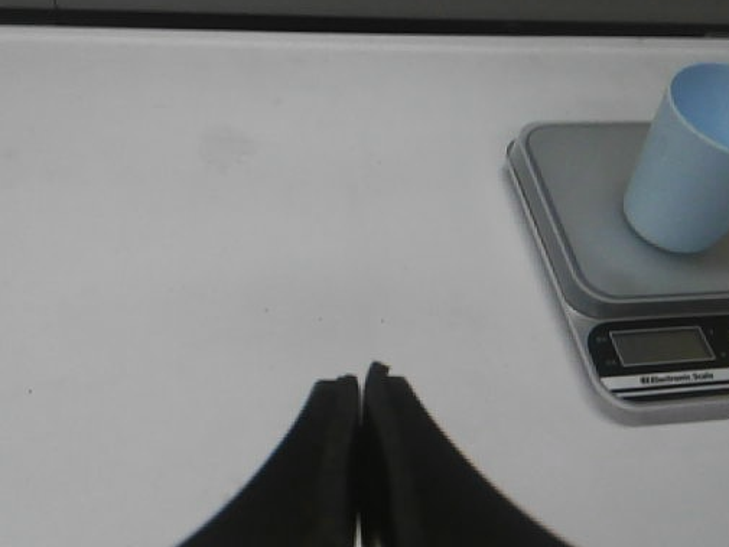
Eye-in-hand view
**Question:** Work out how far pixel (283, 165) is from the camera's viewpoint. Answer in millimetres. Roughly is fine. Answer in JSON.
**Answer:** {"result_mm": 472}

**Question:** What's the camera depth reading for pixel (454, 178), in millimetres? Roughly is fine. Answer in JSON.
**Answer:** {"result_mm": 483}

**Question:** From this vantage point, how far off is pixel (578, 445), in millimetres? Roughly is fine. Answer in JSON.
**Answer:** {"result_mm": 366}

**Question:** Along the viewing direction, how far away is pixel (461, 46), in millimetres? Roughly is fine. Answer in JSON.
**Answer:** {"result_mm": 581}

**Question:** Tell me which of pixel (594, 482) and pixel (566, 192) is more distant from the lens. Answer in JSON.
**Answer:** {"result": "pixel (566, 192)"}

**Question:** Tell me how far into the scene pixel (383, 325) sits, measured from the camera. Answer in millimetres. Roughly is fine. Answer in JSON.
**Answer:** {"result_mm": 400}

